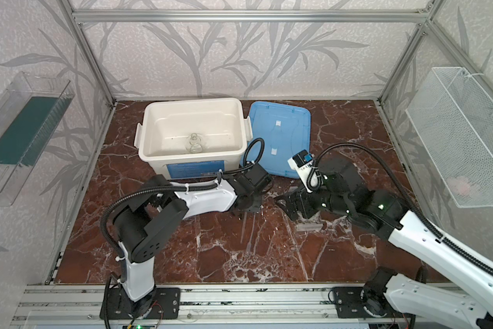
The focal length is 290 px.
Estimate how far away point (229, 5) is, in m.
0.960
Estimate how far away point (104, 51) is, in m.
1.090
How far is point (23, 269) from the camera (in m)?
0.773
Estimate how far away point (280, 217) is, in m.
0.907
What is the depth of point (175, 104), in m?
0.994
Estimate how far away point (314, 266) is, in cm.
81.7
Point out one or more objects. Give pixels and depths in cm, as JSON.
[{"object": "blue plastic bin lid", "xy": [255, 153], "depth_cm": 105.1}, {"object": "clear plastic test tube rack", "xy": [310, 224], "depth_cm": 86.4}, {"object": "white plastic storage bin", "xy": [177, 138], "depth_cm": 109.8}, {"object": "aluminium frame rail", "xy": [79, 16], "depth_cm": 95.5}]
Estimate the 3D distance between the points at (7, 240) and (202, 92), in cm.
81.3
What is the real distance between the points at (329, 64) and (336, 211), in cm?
71.4
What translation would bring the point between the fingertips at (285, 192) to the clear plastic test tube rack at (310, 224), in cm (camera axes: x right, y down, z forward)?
9.2, 12.1, 10.8
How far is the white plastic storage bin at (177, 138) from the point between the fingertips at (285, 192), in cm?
50.9
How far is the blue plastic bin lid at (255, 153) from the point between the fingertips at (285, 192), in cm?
31.0
